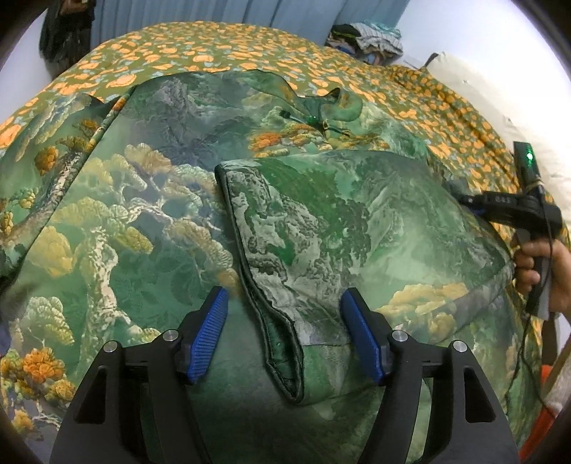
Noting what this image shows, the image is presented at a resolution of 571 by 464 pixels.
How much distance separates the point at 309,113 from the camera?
0.647ft

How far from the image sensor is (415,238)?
0.393 feet

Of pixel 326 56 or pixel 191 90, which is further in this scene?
pixel 326 56

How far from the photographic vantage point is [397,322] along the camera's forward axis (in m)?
0.093

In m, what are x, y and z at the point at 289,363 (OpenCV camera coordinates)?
(0.003, 0.052, 0.079)

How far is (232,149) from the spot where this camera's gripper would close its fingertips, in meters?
0.098

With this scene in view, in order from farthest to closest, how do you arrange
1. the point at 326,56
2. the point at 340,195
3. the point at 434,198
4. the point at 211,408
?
the point at 326,56 > the point at 434,198 > the point at 340,195 > the point at 211,408

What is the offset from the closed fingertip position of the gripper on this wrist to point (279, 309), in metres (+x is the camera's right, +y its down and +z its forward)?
(-0.001, -0.006, -0.047)

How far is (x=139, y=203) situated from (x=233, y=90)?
0.147 metres

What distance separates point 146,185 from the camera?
101mm

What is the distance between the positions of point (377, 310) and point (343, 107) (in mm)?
246

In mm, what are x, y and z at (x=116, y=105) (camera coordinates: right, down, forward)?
(-130, -101, 111)

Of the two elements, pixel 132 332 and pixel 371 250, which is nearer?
pixel 132 332

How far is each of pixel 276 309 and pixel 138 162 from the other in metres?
0.112

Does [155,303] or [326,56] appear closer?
[155,303]

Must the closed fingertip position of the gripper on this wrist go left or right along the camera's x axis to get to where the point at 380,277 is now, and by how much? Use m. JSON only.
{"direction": "right", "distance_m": 0.052}

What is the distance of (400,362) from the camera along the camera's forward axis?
0.178ft

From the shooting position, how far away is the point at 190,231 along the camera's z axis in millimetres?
98

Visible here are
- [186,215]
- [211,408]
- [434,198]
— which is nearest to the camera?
[211,408]

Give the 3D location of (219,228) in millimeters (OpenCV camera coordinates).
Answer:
(-31, -3, 104)

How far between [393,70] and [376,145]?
156.6cm

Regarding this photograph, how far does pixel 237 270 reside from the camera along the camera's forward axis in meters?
0.096

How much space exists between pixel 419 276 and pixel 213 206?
12.2 cm

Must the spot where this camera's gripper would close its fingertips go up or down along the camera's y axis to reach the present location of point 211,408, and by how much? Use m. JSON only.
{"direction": "down", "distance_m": 0.035}

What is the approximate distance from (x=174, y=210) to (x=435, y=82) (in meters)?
1.469

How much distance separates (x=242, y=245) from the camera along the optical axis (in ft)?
0.304

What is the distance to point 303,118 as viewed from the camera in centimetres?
18.6
